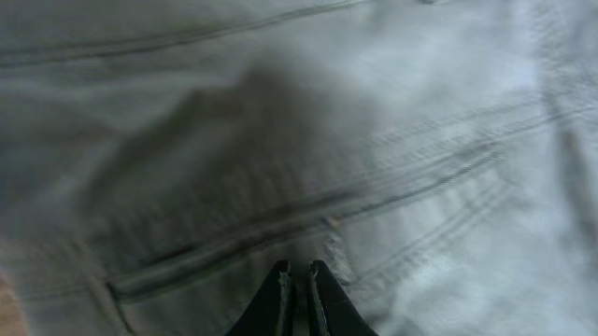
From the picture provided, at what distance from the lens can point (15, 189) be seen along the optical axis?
0.287 ft

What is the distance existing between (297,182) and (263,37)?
0.051 meters

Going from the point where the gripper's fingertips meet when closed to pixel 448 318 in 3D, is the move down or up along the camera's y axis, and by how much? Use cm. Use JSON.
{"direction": "down", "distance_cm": 2.4}

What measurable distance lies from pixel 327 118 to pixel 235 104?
0.104ft

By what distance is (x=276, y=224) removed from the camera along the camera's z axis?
0.339 feet

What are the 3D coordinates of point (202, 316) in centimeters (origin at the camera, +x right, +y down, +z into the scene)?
(-3.2, 4.8, 9.7)

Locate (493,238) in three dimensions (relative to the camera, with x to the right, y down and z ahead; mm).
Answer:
(78, 28, 122)

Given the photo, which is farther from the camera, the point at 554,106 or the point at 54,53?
the point at 554,106

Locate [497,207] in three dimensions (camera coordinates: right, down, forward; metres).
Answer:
(0.081, 0.016, 0.124)

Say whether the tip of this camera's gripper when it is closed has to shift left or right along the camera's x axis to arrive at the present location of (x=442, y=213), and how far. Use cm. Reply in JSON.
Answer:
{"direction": "right", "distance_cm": 5.6}

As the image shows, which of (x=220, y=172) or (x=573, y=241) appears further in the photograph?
(x=573, y=241)

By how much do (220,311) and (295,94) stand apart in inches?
2.99

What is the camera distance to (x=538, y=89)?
0.417 feet

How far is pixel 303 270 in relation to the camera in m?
0.102

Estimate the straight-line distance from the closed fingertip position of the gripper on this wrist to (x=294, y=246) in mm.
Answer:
11

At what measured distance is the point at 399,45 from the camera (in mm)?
114

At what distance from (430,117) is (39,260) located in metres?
0.137

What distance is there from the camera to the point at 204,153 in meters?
0.100

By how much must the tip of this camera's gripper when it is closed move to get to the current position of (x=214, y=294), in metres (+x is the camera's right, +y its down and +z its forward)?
(-0.027, 0.007, 0.002)

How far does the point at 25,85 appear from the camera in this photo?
0.089 m

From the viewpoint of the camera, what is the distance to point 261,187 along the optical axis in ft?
0.340

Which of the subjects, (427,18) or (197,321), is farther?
(427,18)

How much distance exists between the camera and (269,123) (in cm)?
10.4

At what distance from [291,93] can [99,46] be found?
0.062 m
